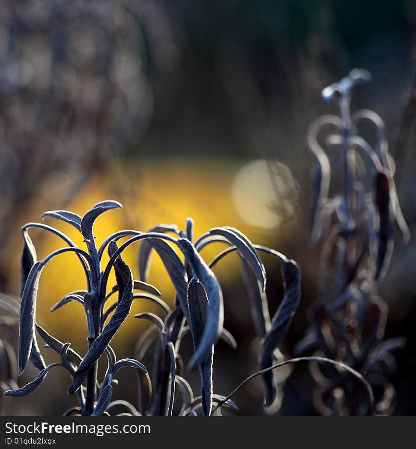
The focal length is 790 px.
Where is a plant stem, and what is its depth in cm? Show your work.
Position in the image: (91, 389)
Edge pixels: (88, 415), (96, 361)
Size in the image = sqrt((96 - 88)^2 + (415 - 361)^2) = 55 px
Actual size ≈ 2.0 cm
Depth = focal length * actual size / size in the image = 790 * 2.0 / 55 = 28.7 cm
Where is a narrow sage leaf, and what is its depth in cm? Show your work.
Position in the image: (113, 321)
Edge pixels: (71, 393), (127, 267)
Size in the image = sqrt((127 - 71)^2 + (393 - 267)^2) = 138 px
Actual size ≈ 4.8 cm
Depth = focal length * actual size / size in the image = 790 * 4.8 / 138 = 27.5 cm
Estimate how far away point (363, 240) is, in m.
0.39
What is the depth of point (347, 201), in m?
0.39
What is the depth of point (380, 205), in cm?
36.0
